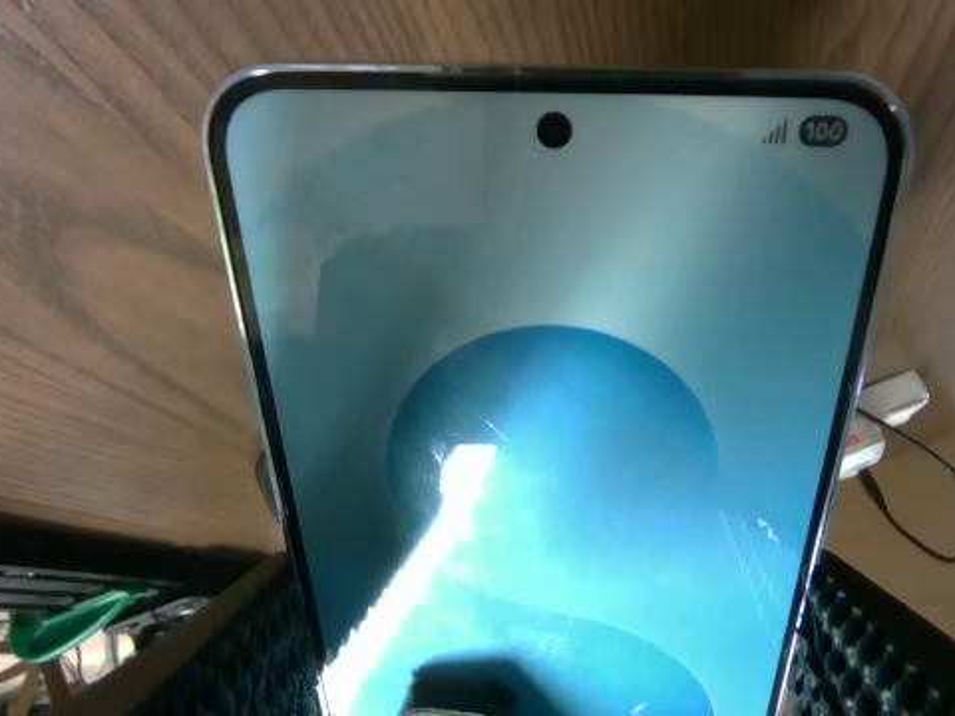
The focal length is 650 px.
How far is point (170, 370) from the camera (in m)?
0.238
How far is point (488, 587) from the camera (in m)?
0.089
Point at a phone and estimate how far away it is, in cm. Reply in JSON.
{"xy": [556, 255], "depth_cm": 7.0}
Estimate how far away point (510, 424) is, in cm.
7.8
